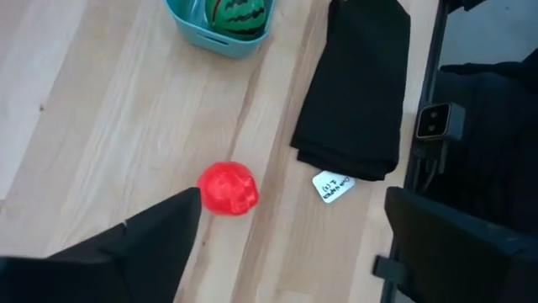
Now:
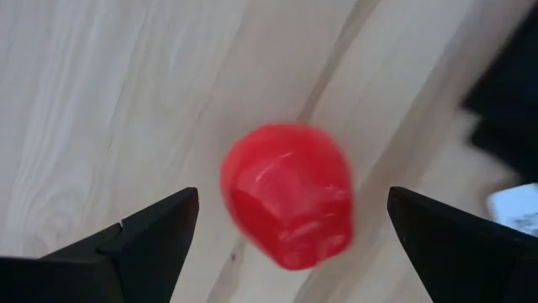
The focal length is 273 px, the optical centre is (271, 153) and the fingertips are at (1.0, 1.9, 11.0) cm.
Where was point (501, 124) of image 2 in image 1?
[304, 150]
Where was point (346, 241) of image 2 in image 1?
[256, 199]
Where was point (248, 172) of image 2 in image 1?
[211, 182]
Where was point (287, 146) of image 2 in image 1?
[225, 169]
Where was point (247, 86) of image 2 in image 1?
[198, 151]
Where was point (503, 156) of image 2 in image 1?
[310, 162]
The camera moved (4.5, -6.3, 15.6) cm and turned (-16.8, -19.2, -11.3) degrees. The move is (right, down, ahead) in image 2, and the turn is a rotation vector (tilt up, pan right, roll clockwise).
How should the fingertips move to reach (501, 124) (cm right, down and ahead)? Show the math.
In image 1: (304, 150)
Lens distortion: small
With the camera's turn undone = (304, 150) rotated by (16.8, 19.2, 11.3) degrees = (418, 80)
Disparity in x = 418 - 501 = -83 px
Pixels from centre = 418 - 271 = 147 px
Depth = (focal length · move right - pixels from centre · move ahead) / disparity = (273 · 4.5 - 147 · 15.6) / (-83) = (1228.5 - 2293.2) / (-83) = -1064.7 / (-83) = 12.8 cm
Right of the camera ≈ 11.0 cm
Down from the camera ≈ -1.4 cm
Offset = (right, down, depth) - fingertips = (11.0, -1.4, 12.8) - (1.0, 1.9, 11.0) = (10.0, -3.3, 1.8) cm
Between the fingers? no
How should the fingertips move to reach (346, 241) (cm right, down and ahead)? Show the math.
In image 1: (256, 199)
Lens distortion: small
With the camera's turn undone = (256, 199) rotated by (16.8, 19.2, 11.3) degrees = (348, 124)
Disparity in y = 124 - 241 = -117 px
Pixels from centre = 124 - 153 = -29 px
Depth = (focal length · move down - pixels from centre · move ahead) / disparity = (273 · (-6.3) - (-29) · 15.6) / (-117) = (-1719.9 - (-452.4)) / (-117) = -1267.5 / (-117) = 10.8 cm
Right of the camera = (x - centre x) · depth / focal length = (346 - 271) · 10.8 / 273 = 3.0 cm
Down from the camera = (y - centre y) · depth / focal length = (241 - 153) · 10.8 / 273 = 3.5 cm
Offset = (right, down, depth) - fingertips = (3.0, 3.5, 10.8) - (1.0, 1.9, 11.0) = (2.0, 1.6, -0.2) cm
Between the fingers? maybe
